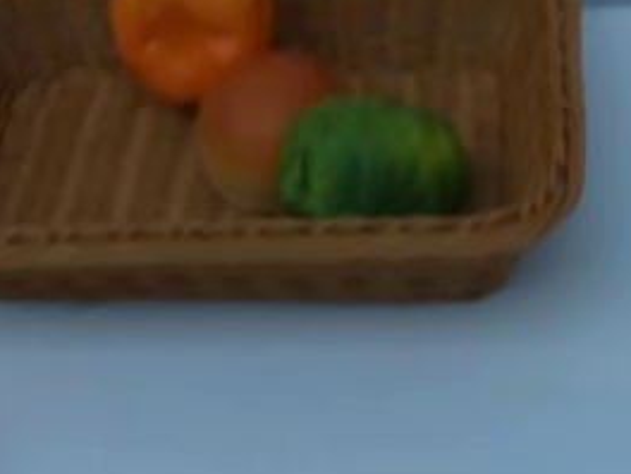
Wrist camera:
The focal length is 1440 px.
<question>Distance from point x=221, y=175 to point x=221, y=29? Answer in inches.</question>
<answer>2.6</answer>
<question>Between point x=307, y=384 and point x=139, y=281, how far is it? Answer in inches.</question>
<answer>3.2</answer>
<question>How far do you reckon point x=347, y=27 is from point x=326, y=262? Answer in inches.</question>
<answer>7.1</answer>
<question>ok so point x=347, y=27 and point x=307, y=384, which one is further away from the camera in this shot</question>
<answer>point x=347, y=27</answer>
<question>What's the depth to point x=221, y=29? Answer in inches.</question>
<answer>24.6</answer>
